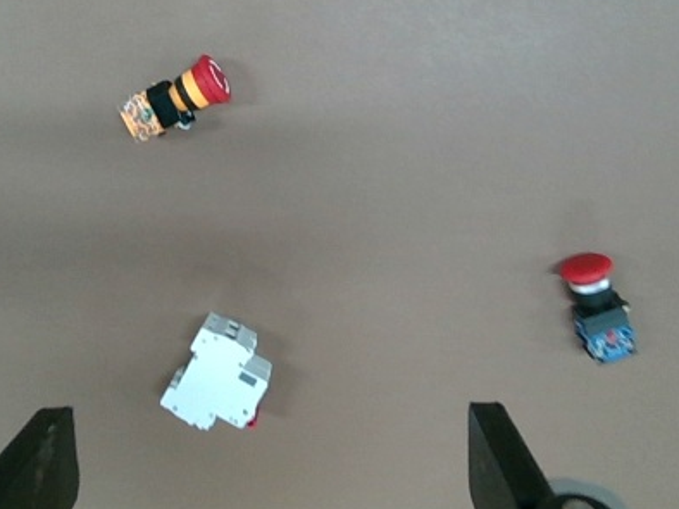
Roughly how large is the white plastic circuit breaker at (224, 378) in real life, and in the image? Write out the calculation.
Actual span ~ 8.5 cm
Endpoints: (197, 427), (251, 331)
Apparent span = sqrt((251 - 197)**2 + (427 - 331)**2) = 110 px
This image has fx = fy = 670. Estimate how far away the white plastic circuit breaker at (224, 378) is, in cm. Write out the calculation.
Depth = focal length * actual span / apparent span = 670 * 8.5 / 110 = 51.8 cm
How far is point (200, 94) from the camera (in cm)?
47.9
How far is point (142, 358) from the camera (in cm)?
54.7
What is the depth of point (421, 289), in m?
0.53
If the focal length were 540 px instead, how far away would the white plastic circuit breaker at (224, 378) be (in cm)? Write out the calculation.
Depth = focal length * actual span / apparent span = 540 * 8.5 / 110 = 41.7 cm
